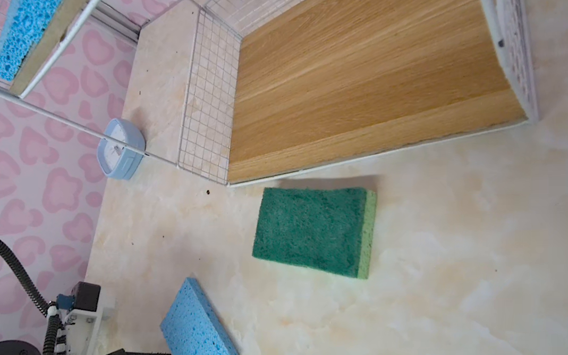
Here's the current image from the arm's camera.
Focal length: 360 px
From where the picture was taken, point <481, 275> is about 258 mm away.
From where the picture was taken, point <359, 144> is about 326 mm away.
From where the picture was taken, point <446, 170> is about 289 mm away.
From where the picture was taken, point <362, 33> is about 358 mm away.
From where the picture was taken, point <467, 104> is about 280 mm away.
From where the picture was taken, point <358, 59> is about 352 mm away.
